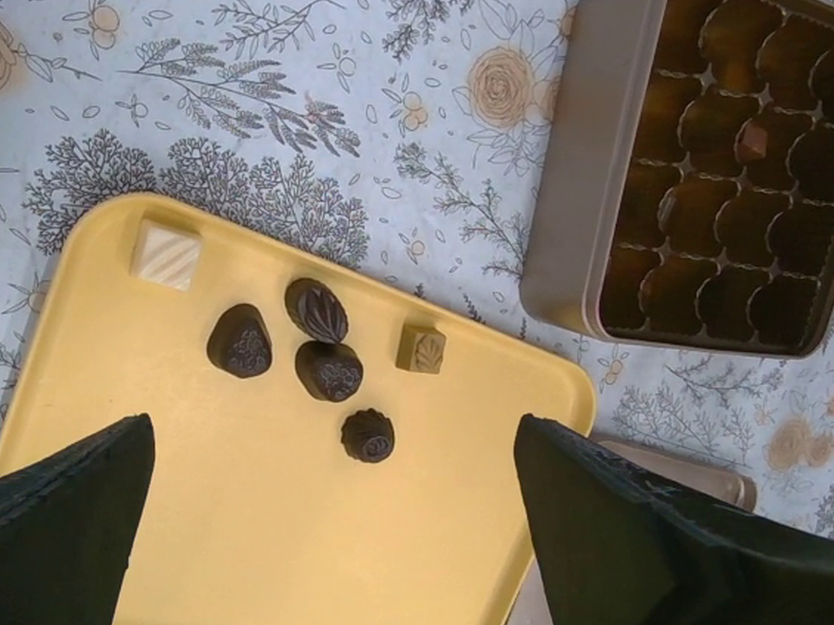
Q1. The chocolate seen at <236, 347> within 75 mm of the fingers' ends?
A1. No

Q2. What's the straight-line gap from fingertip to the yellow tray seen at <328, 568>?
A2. 230 mm

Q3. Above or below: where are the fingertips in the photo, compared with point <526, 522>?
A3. Above

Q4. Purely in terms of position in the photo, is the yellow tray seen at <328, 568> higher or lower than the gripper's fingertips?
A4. Lower

